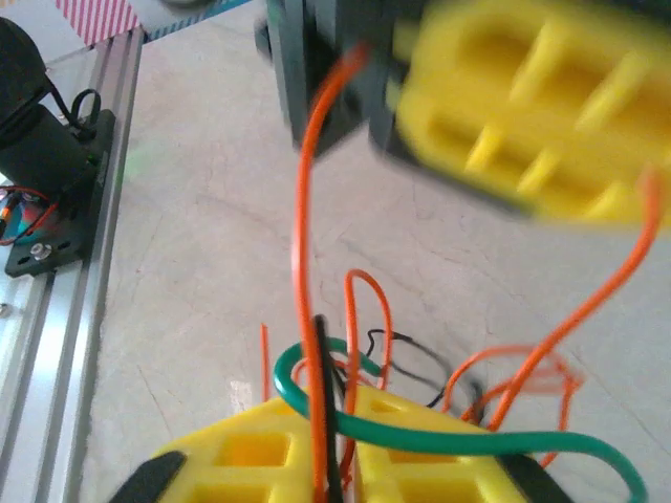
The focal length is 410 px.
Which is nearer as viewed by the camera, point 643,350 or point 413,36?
point 413,36

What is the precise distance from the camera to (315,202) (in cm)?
28.4

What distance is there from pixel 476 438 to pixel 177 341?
21.6cm

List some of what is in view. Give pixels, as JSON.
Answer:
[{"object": "black cable", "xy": [333, 419]}, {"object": "orange cable", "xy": [303, 211]}, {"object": "green cable", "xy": [440, 435]}]

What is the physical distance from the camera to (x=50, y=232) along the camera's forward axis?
32.6 cm

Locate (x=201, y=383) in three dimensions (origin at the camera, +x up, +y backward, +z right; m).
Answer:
(-0.072, -0.227, -0.071)

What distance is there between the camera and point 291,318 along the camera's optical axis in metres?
0.236

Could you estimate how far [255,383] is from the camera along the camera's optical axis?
219mm

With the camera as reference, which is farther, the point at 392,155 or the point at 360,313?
the point at 360,313

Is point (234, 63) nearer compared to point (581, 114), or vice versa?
point (581, 114)

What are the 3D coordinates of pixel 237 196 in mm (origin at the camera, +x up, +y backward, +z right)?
(42, -309, -70)

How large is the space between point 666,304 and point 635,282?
1.5 cm

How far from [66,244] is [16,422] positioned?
0.131 meters

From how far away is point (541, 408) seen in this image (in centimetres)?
17.8

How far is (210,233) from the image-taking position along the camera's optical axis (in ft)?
0.963

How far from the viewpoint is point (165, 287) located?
0.274m

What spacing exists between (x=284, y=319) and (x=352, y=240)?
6.4 cm

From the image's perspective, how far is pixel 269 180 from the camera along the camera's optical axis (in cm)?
30.9
